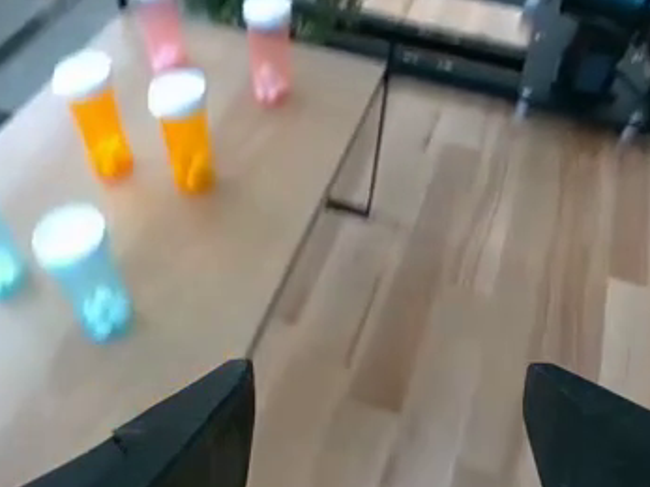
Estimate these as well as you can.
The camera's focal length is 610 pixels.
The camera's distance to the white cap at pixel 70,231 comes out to 9.3 inches.
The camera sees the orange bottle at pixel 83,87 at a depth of 11.6 inches.
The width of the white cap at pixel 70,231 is 1.1 inches.
